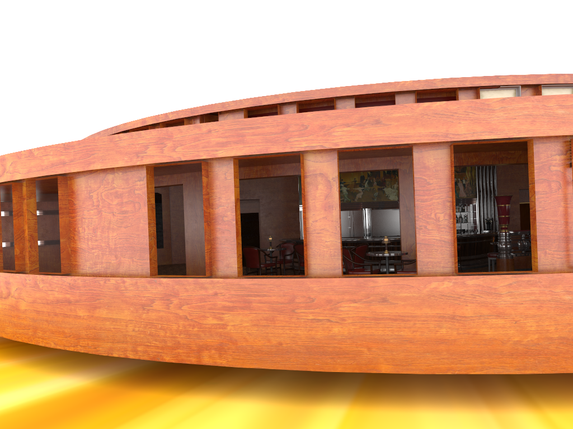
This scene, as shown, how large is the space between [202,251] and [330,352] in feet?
14.0

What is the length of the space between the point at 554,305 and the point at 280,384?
3463 millimetres

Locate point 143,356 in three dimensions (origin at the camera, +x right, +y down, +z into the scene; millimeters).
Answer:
(-1854, 1757, 6434)

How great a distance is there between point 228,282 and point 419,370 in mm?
2396

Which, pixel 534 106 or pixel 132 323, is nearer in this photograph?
pixel 534 106

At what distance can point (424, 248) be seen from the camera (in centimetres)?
562

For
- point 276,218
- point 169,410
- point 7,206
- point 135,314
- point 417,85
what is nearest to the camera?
point 169,410

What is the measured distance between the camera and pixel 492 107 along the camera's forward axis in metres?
5.31

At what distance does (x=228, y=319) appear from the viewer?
235 inches

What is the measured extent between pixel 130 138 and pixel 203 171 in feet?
3.74

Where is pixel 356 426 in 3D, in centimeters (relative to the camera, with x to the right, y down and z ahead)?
(73, 214, 517)

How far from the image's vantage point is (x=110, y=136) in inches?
260

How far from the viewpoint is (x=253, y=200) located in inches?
697

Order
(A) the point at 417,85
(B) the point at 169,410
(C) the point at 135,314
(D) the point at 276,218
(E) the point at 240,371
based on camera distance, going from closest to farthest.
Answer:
(B) the point at 169,410, (C) the point at 135,314, (E) the point at 240,371, (A) the point at 417,85, (D) the point at 276,218

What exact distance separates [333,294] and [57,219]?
414 inches

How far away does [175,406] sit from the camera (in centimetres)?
592

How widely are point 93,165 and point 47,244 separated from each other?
25.8 ft

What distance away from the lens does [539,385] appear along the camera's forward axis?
619cm

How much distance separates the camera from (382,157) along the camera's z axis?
26.6ft

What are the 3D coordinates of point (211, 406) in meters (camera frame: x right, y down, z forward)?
(-0.89, 2.20, 5.89)

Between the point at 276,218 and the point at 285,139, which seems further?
the point at 276,218

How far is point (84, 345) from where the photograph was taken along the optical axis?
691 cm

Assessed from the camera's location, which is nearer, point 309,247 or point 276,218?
point 309,247
